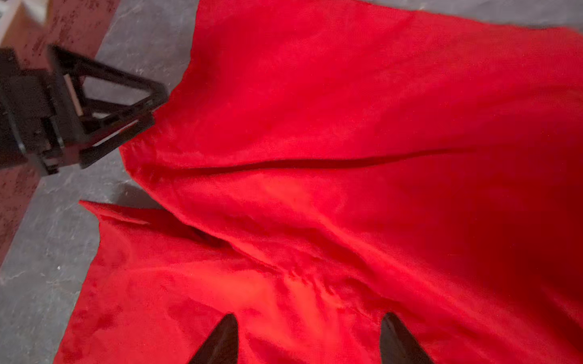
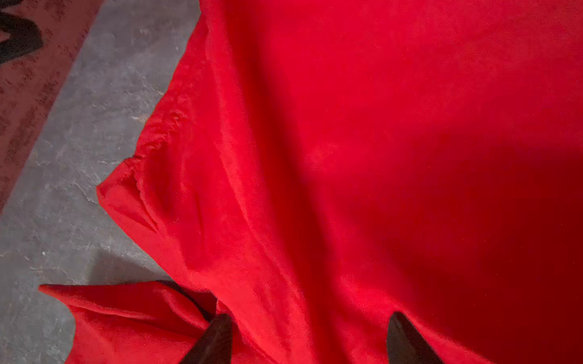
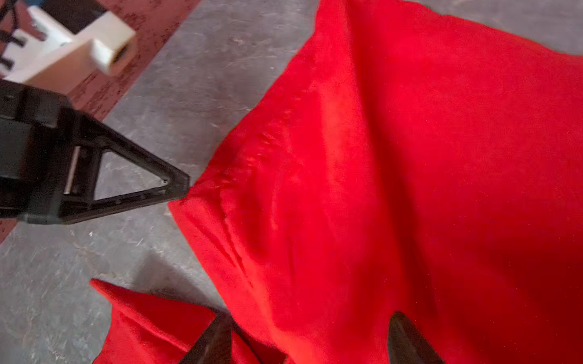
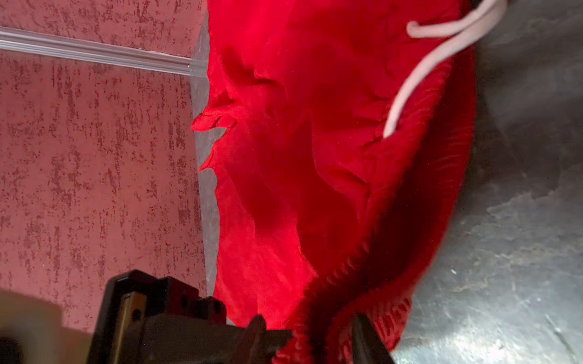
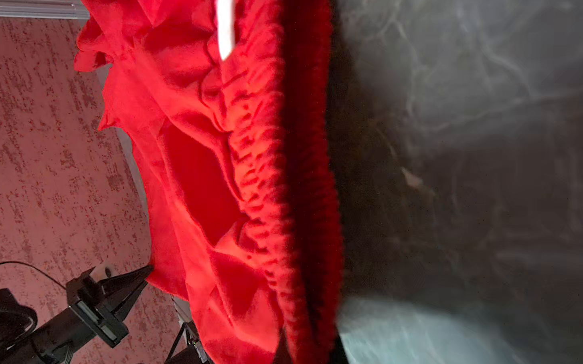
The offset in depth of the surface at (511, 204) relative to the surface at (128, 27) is -13.0 cm.
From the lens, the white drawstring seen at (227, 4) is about 9.4 cm away.
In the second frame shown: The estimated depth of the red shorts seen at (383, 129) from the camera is 16.9 cm.
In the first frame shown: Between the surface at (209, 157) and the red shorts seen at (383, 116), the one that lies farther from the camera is the surface at (209, 157).
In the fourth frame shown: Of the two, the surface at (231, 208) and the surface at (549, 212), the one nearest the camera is the surface at (549, 212).
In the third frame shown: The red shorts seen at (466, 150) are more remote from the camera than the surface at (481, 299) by 3.1 cm.
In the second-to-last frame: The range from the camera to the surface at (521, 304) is 12.1 cm.
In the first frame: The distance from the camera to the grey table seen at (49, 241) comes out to 41.9 cm.
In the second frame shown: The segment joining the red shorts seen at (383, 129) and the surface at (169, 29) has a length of 30.1 cm.
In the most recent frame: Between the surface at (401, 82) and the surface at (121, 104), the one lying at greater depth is the surface at (121, 104).
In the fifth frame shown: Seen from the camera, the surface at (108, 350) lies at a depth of 67.0 cm.
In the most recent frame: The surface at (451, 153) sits 7.1 cm from the camera.
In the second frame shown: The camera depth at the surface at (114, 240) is 28.8 cm.
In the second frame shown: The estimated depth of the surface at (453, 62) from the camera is 15.8 cm.
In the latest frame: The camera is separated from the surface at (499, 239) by 6.7 cm.
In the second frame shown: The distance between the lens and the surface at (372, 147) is 17.0 cm.
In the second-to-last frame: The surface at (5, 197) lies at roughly 61.6 cm from the camera.
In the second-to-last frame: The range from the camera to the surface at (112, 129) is 72.8 cm.
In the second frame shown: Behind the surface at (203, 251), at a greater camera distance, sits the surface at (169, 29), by 15.8 cm.
